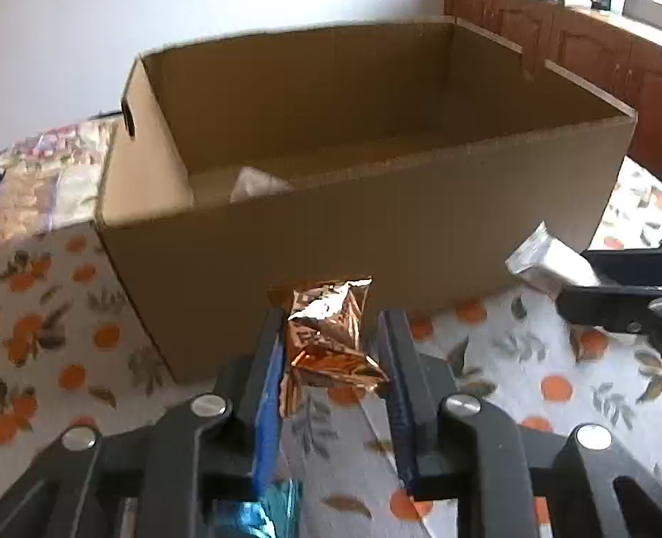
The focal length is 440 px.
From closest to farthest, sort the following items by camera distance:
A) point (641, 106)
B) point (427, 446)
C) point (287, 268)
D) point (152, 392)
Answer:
point (427, 446)
point (287, 268)
point (152, 392)
point (641, 106)

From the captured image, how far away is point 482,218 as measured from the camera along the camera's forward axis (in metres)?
0.214

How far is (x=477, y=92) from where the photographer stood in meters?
0.361

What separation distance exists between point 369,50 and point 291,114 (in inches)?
3.69

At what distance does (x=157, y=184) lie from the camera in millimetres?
262

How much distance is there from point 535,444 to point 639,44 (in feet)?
5.033

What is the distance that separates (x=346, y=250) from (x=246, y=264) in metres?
0.045

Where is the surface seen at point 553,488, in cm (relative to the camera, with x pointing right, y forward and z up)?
(4.2, 6.9, -4.4)

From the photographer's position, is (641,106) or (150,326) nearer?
(150,326)

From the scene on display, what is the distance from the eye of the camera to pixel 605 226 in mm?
322

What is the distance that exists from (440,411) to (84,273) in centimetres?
30.5

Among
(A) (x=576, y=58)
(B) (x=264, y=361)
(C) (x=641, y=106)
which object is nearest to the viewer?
(B) (x=264, y=361)

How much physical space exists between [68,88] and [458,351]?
6.555 feet

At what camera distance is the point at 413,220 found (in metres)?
0.196

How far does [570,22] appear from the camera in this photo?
1244mm

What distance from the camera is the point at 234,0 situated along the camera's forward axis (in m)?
1.592

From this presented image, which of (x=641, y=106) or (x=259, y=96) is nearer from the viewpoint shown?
(x=259, y=96)

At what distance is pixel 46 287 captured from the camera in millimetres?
286

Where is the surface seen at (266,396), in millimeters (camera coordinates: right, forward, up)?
(-13, 87, -27)

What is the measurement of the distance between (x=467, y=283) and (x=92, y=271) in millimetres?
269

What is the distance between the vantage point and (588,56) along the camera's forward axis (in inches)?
48.89

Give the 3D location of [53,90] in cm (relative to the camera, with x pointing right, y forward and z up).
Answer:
(-125.7, 153.6, 75.3)

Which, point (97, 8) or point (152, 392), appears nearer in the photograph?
point (152, 392)
